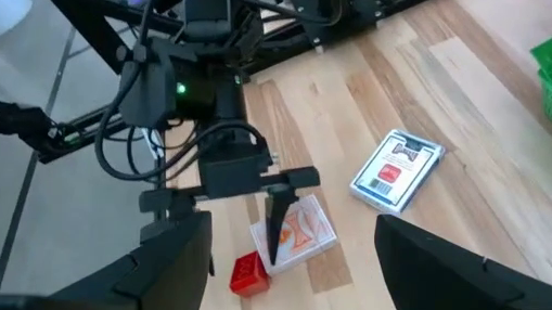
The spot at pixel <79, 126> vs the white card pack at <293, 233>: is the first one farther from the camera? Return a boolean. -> true
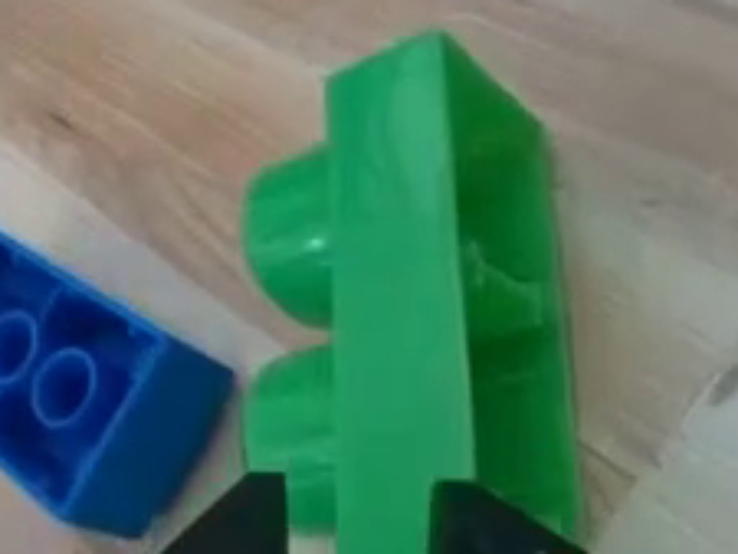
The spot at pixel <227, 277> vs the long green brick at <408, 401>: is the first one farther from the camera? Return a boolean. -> true
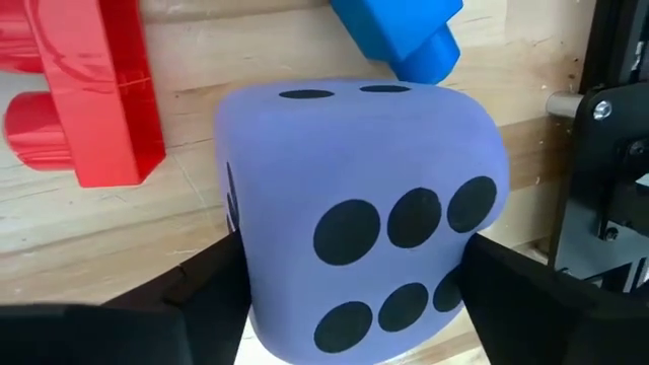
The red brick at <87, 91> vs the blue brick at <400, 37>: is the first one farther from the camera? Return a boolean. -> false
